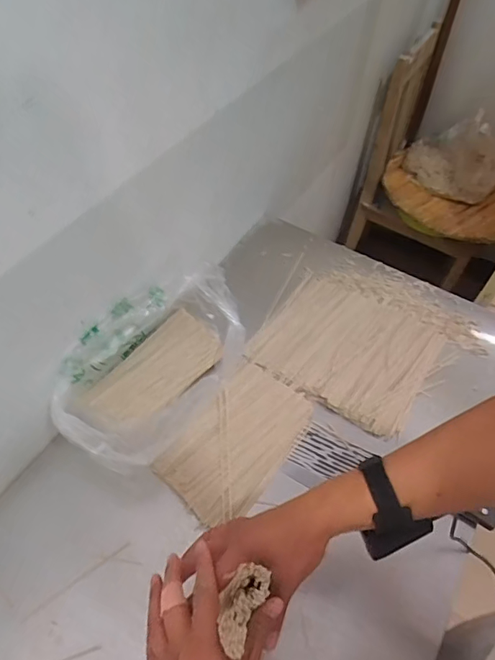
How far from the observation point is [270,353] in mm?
831

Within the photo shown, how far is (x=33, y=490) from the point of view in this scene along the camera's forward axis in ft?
2.553

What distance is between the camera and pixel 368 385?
788mm

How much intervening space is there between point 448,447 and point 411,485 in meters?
0.049

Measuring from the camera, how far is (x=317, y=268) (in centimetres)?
96.3

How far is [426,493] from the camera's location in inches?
16.78

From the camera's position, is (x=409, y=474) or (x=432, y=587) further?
(x=432, y=587)

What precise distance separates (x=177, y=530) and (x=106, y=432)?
176mm

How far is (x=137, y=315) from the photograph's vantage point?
0.710 meters

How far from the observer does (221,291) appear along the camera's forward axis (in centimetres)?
79.1

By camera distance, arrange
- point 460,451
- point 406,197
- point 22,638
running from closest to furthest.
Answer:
point 460,451 < point 22,638 < point 406,197

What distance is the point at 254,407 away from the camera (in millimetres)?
761

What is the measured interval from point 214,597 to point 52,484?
0.468 m

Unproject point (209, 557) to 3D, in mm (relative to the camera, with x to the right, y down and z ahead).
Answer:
(-37, 221, 453)

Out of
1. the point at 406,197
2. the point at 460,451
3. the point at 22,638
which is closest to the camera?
the point at 460,451

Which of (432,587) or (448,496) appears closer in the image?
(448,496)

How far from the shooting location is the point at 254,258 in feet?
3.249

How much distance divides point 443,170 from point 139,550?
1.464 m

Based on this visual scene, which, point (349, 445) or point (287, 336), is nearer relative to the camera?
point (349, 445)

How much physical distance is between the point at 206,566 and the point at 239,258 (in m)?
0.665

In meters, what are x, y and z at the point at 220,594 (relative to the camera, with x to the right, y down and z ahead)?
(-0.024, 0.235, 0.413)

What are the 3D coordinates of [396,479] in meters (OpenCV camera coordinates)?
(0.140, 0.141, 0.441)

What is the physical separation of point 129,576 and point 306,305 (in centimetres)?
54.8
